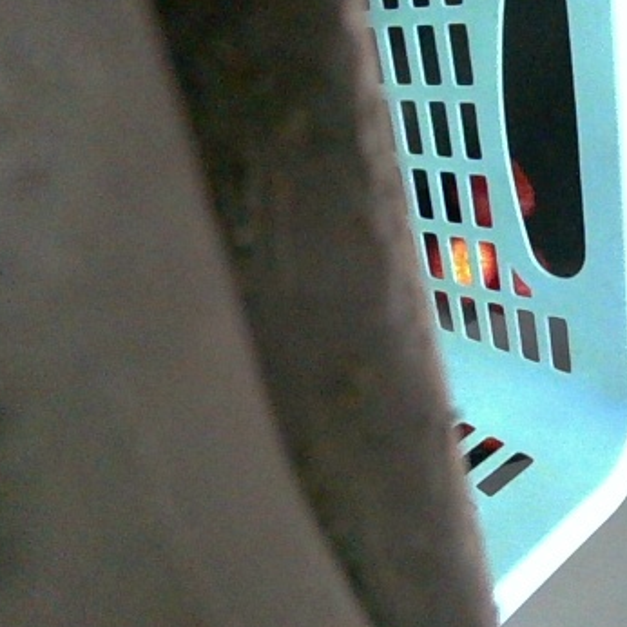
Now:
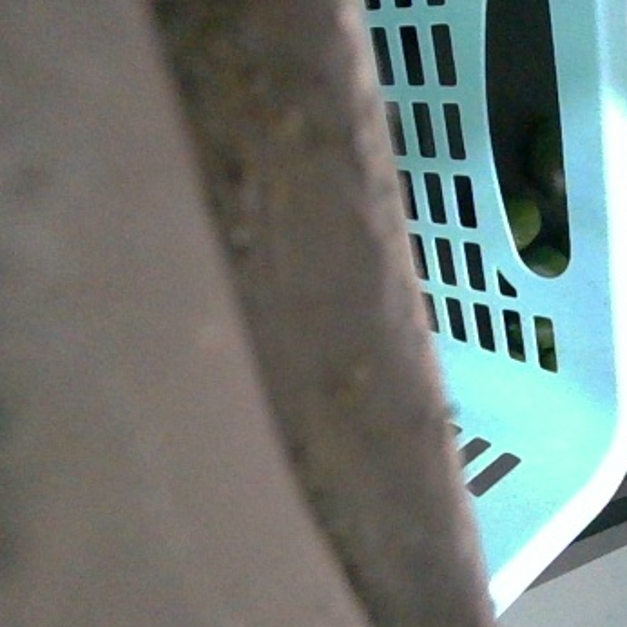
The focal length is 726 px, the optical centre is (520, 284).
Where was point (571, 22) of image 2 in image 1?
moved
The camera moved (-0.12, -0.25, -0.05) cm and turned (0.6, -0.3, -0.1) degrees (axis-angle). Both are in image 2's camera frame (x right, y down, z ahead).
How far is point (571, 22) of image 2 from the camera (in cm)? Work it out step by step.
Match in image 1: it moved, so can't triangulate
Depth by eye ≈ 22.3 cm
